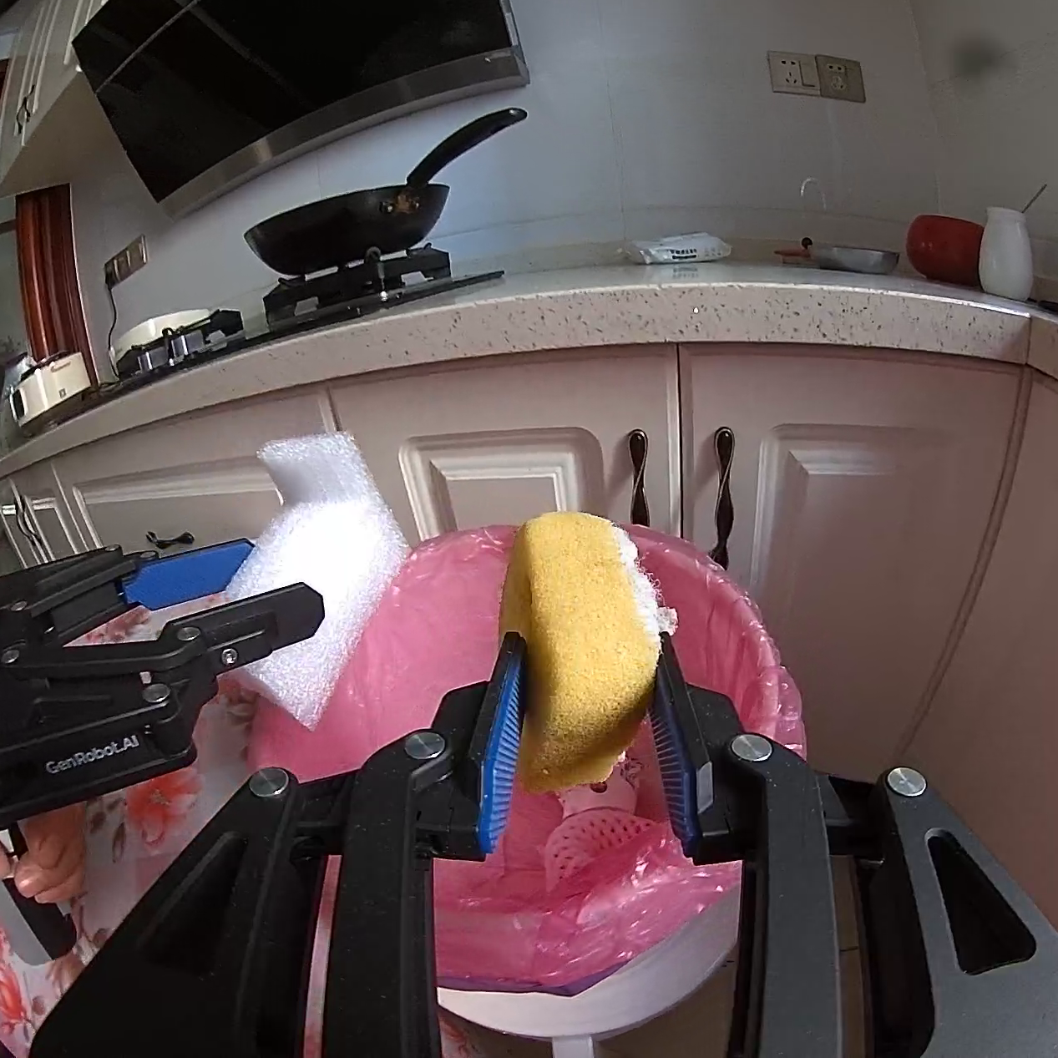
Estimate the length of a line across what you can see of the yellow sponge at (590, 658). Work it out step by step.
Actual size ≈ 7.0 cm
Edge pixels: (574, 513), (604, 779)
Apparent size = sqrt((604 - 574)^2 + (779 - 513)^2) = 268 px
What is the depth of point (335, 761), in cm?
22.2
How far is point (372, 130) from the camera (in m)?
0.714
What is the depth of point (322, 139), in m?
0.690
